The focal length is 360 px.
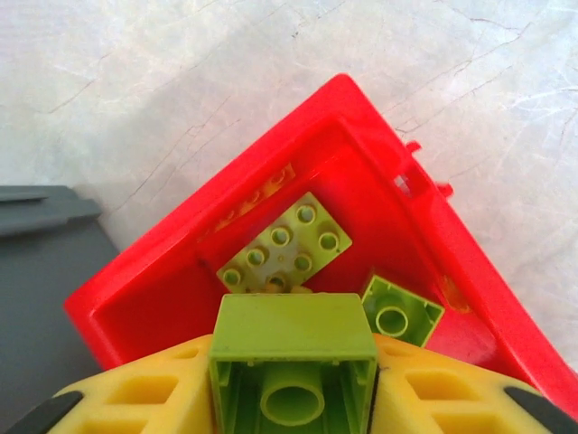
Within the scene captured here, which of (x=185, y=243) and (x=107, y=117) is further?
(x=107, y=117)

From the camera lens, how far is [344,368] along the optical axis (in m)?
0.080

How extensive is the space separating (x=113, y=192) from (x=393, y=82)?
15.9 cm

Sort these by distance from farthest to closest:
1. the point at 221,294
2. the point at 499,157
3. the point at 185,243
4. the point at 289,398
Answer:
1. the point at 221,294
2. the point at 499,157
3. the point at 185,243
4. the point at 289,398

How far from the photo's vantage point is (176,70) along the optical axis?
0.183 m

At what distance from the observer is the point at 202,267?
184mm

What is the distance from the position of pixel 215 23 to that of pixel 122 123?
0.073 m

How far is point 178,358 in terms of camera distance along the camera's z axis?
0.075m

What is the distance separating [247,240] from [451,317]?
104 millimetres

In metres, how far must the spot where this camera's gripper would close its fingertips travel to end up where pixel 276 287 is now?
0.077

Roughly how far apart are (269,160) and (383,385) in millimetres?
63

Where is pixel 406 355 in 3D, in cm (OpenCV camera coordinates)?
(2.6, 2.9, 7.5)

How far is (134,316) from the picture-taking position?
13.0 centimetres

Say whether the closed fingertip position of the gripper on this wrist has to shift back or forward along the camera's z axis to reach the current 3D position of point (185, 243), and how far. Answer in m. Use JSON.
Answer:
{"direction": "forward", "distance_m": 0.019}

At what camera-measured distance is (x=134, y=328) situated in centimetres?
12.7

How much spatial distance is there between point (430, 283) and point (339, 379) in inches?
3.88

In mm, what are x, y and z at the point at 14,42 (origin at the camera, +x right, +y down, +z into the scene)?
(-156, -101, 204)

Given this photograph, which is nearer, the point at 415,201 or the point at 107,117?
the point at 415,201

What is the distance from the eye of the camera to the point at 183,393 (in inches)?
2.43

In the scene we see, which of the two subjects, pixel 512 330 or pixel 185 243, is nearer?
pixel 512 330

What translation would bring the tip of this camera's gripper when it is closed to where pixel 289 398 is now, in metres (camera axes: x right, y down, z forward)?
(0.000, 0.006, -0.012)

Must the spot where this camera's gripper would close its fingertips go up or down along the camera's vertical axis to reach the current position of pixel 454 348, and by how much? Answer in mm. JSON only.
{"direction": "down", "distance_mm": 26}

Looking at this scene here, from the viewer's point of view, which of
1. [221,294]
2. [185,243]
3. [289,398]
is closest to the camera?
[289,398]

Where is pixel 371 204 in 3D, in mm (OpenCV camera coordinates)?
(41, -6, 166)

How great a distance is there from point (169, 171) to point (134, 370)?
13.6cm

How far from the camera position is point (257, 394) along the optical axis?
8.3 cm

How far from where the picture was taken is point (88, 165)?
0.662 feet
